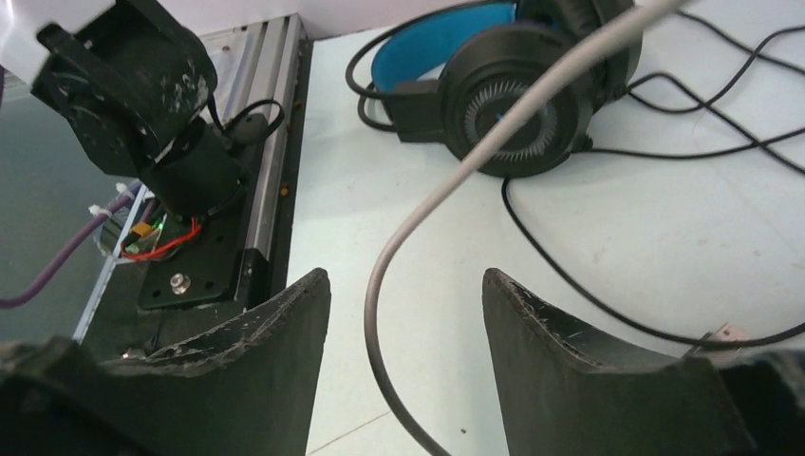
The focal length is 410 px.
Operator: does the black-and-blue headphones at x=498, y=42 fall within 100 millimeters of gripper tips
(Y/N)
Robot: N
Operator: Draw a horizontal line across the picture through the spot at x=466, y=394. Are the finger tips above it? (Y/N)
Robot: Y
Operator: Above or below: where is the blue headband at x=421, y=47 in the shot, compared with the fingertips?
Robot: above
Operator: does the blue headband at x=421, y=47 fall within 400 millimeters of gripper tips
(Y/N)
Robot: Y
